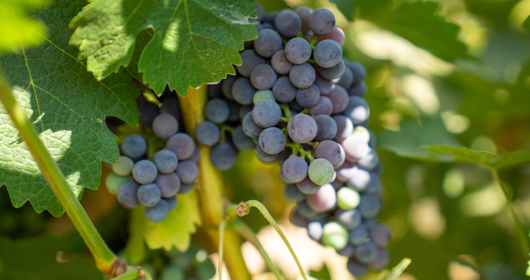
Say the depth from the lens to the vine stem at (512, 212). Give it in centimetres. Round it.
~25 cm
